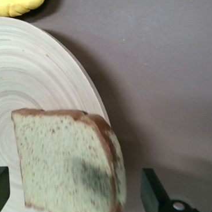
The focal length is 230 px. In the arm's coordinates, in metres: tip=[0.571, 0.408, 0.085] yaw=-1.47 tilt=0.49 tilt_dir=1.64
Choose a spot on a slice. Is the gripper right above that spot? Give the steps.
Slice: at (70, 166)
Where the gripper would land: (91, 161)
Offset right in the picture ~ -0.025 m
Offset up in the picture ~ -0.012 m
Picture right, in the arm's axes = (cos(yaw), sin(yaw)) = (cos(-1.47), sin(-1.47)) = (0.101, -0.995)
Picture up, in the arm's axes = (-sin(yaw), cos(yaw)) = (0.995, 0.101)
Move = offset right * picture right + offset up * picture up = -0.025 * (0.101, -0.995) + (-0.012) * (0.995, 0.101) = (-0.014, 0.024) m
Goal = tip + move = (0.571, 0.408) + (-0.014, 0.024) = (0.557, 0.432) m
Length of the move = sqrt((-0.014)**2 + 0.024**2) = 0.028 m
Lined up (within 0.02 m)? 0.028 >= 0.02, so no
